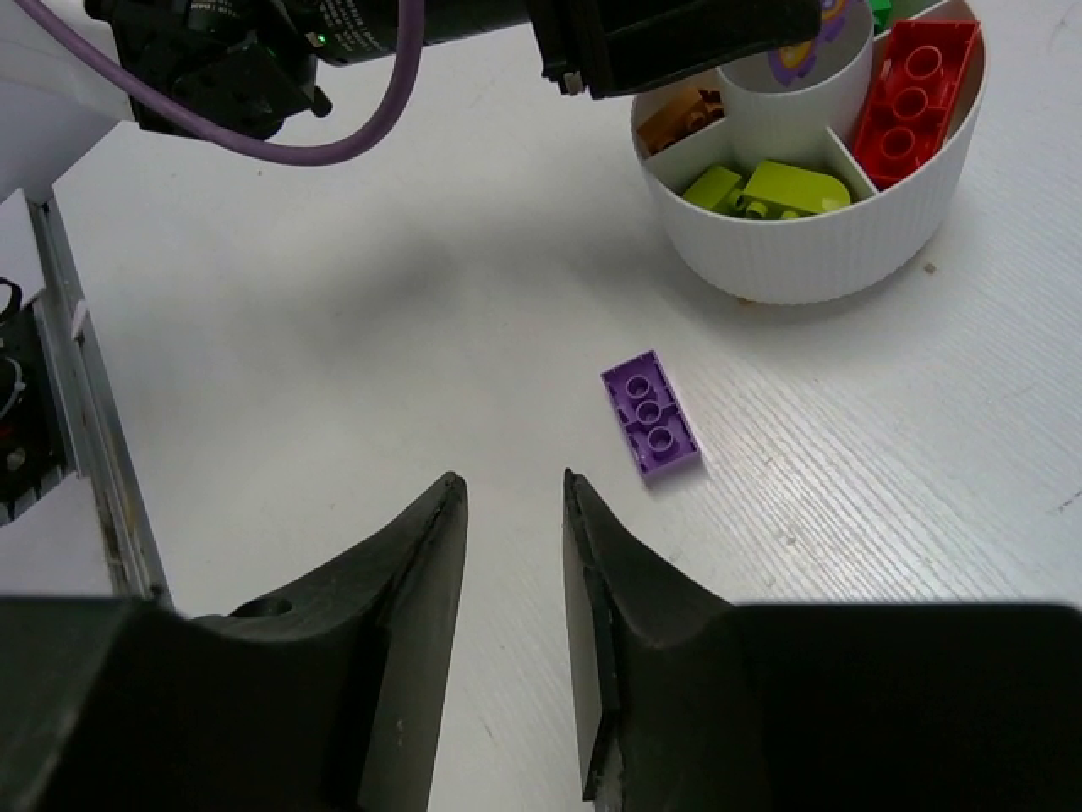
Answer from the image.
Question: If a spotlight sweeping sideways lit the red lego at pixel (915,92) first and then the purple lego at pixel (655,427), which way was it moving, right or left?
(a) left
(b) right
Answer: (a) left

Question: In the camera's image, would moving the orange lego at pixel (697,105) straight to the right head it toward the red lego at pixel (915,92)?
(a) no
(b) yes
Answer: (b) yes

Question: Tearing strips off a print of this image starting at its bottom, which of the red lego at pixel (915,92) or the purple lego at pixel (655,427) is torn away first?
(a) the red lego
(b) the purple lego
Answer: (b) the purple lego

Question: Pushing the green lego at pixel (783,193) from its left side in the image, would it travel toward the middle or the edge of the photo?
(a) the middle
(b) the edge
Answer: (b) the edge

